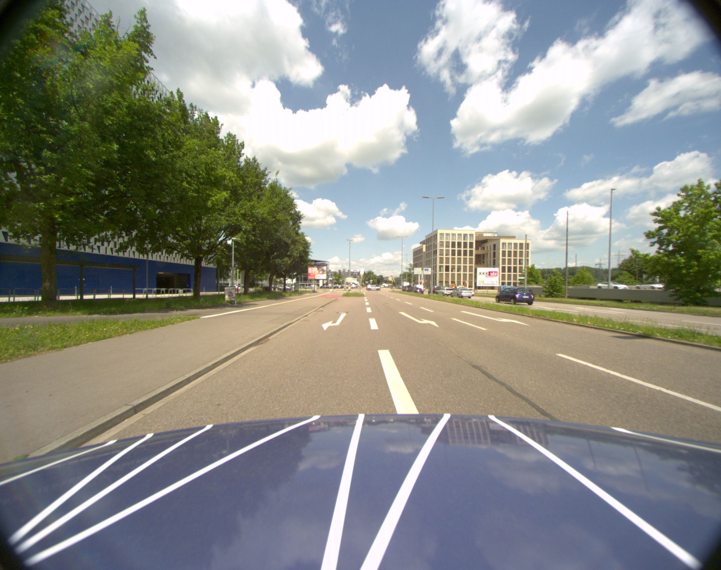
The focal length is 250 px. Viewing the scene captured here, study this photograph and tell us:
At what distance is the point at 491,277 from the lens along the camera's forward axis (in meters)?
58.8

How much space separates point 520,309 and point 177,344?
616 inches

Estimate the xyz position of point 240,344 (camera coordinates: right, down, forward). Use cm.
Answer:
(-337, 156, 703)

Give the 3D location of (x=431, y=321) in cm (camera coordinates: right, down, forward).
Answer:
(309, 151, 1122)

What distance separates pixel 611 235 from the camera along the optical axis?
3265cm

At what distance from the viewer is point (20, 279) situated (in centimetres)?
1972

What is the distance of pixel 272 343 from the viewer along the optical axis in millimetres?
7719

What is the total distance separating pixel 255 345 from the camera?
7.02 m

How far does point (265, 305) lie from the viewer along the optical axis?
62.0ft

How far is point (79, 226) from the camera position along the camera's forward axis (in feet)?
35.9

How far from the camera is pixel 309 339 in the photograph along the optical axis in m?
8.23

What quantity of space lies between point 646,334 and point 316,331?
10.3 metres

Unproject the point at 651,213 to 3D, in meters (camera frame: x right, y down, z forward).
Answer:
(24.52, -6.28, 21.43)

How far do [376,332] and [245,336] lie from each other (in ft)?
14.1

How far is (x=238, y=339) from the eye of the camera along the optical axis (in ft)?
24.8

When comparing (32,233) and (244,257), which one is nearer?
(32,233)

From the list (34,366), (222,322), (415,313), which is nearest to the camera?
(34,366)

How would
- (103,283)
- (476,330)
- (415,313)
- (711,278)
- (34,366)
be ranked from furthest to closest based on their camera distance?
(103,283) > (711,278) > (415,313) > (476,330) > (34,366)

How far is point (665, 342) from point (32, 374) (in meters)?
13.5

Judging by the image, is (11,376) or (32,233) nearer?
(11,376)

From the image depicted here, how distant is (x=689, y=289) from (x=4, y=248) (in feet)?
174

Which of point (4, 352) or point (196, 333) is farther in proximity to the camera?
point (196, 333)

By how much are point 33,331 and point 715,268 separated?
38.4 meters
